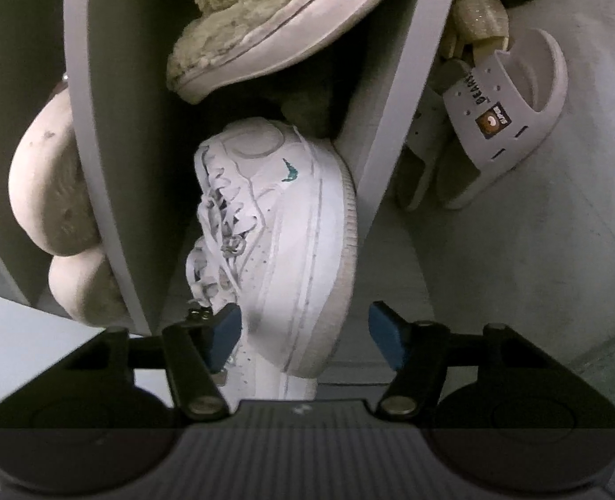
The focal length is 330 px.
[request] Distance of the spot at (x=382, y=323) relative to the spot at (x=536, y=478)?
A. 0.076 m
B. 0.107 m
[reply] A. 0.076 m
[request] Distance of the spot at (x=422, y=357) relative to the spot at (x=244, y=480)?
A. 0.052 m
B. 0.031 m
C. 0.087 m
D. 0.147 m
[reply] A. 0.052 m
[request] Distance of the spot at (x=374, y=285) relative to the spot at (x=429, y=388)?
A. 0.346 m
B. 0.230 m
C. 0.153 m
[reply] A. 0.346 m
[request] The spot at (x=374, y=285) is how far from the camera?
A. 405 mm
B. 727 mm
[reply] A. 405 mm
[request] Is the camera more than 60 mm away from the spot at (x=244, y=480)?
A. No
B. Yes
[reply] A. No
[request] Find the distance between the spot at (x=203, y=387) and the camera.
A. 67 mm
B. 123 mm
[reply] A. 67 mm
